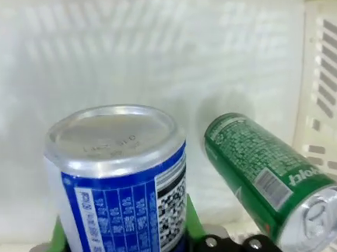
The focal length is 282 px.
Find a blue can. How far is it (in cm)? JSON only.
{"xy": [121, 213], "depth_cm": 9.2}
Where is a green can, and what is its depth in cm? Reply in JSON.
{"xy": [252, 159], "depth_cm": 17.2}
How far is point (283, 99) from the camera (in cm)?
23.7
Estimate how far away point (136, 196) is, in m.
0.09
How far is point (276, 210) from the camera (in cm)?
13.3
